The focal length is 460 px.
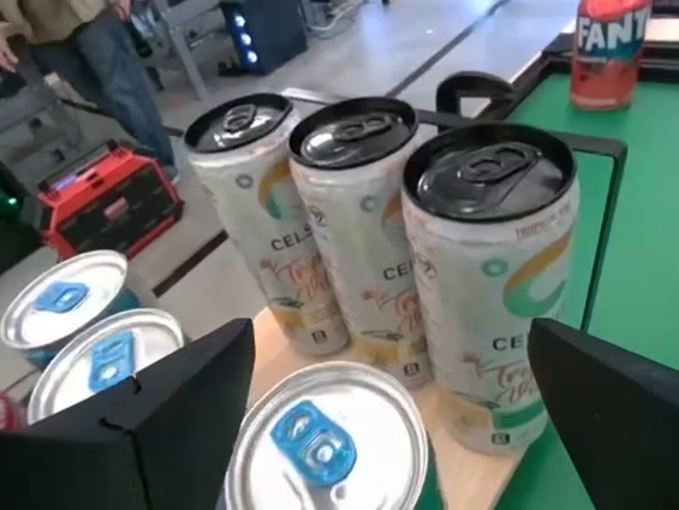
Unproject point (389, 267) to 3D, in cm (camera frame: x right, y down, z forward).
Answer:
(2.1, 0.5, 19.5)

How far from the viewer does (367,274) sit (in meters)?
0.199

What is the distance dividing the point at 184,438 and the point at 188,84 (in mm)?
3398

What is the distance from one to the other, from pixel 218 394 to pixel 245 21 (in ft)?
9.810

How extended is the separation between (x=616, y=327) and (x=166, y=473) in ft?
1.102

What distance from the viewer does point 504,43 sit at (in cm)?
249.2

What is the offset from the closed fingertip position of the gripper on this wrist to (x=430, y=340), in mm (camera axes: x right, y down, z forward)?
(26, 15, 80)

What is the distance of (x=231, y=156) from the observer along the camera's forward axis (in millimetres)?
199

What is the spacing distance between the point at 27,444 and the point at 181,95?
3.264m

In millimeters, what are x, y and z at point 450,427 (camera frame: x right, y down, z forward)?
(57, 89, 234)

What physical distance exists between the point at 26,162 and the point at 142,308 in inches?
113.27

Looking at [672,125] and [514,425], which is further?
[672,125]

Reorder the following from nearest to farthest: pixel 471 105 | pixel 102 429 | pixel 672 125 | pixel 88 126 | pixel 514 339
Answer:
pixel 102 429
pixel 514 339
pixel 672 125
pixel 471 105
pixel 88 126

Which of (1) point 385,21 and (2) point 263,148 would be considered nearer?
(2) point 263,148

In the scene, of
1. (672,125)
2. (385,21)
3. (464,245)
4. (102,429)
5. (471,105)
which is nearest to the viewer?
(102,429)

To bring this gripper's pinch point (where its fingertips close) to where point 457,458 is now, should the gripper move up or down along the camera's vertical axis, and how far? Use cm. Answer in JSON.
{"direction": "down", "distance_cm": 8.5}

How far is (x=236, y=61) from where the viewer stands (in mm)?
3028

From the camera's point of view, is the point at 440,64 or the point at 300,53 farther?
the point at 300,53

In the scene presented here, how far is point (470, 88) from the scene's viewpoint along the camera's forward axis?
546 mm

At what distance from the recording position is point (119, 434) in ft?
0.189

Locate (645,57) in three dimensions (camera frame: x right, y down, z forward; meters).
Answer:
(0.379, -0.244, 0.555)

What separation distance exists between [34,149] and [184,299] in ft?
5.261

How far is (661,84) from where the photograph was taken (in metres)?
0.535

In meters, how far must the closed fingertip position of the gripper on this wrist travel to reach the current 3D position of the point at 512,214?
0.052

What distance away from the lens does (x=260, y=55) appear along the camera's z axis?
2826 millimetres

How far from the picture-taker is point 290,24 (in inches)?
114.67

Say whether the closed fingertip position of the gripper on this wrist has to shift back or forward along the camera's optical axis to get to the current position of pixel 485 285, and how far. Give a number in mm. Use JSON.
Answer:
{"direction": "forward", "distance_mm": 33}
